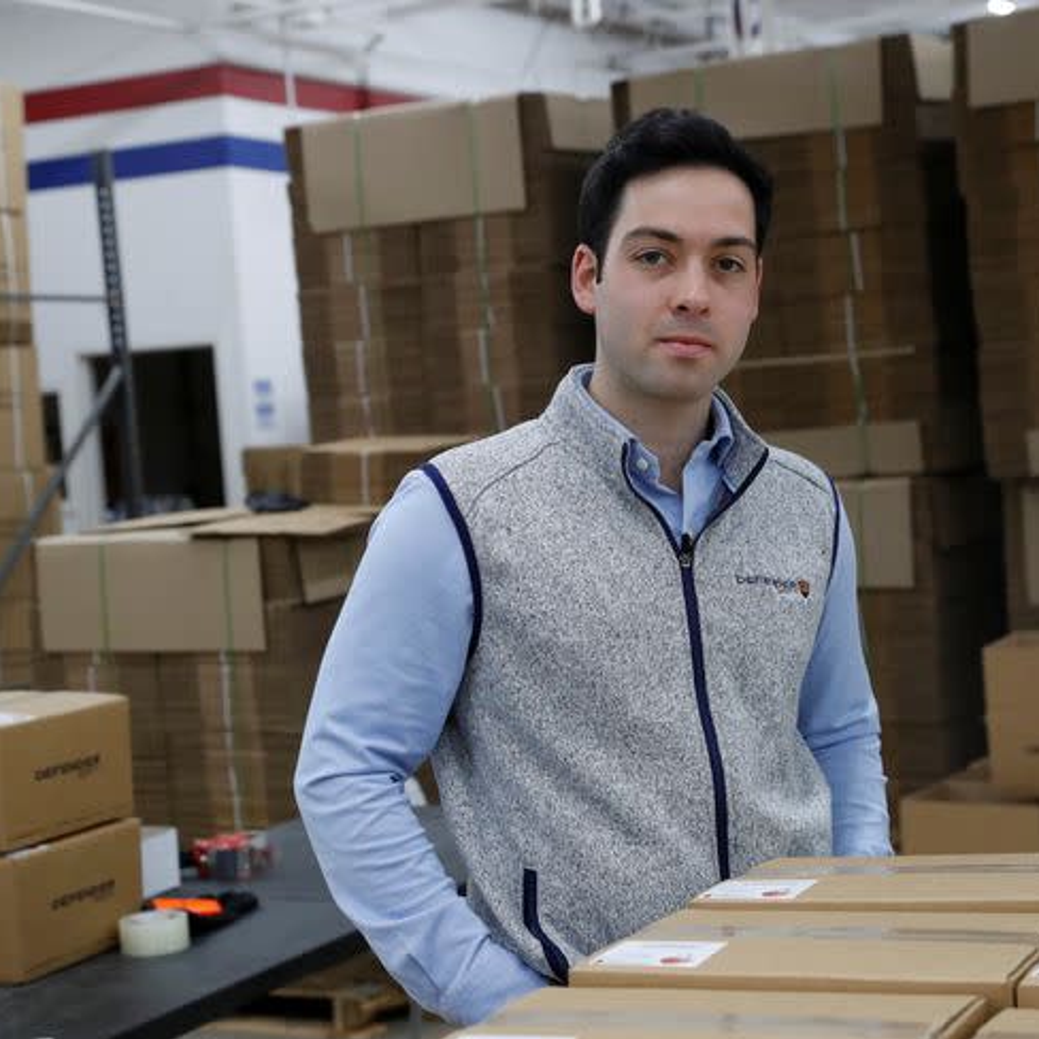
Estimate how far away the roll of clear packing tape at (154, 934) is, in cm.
355.1
